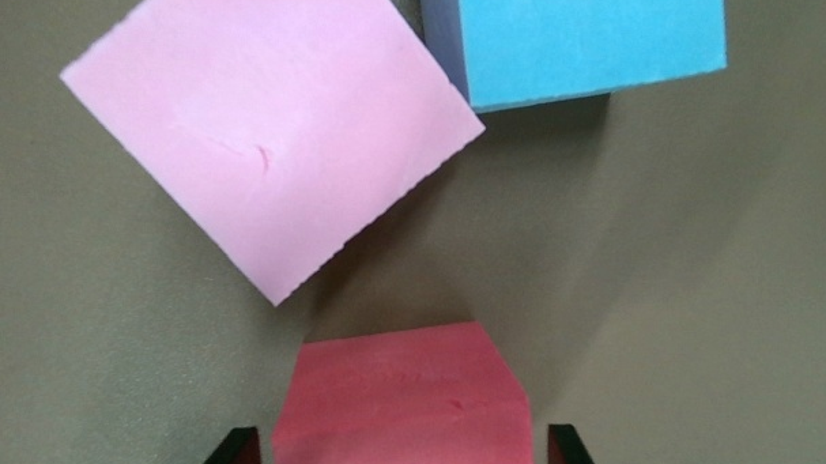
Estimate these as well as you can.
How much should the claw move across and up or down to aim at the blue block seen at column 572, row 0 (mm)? right by 38 / up by 116
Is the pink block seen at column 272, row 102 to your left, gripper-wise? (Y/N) Y
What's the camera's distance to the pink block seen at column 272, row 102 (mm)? 105
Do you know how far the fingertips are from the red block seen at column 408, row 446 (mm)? 41
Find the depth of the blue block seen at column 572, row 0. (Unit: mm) 109
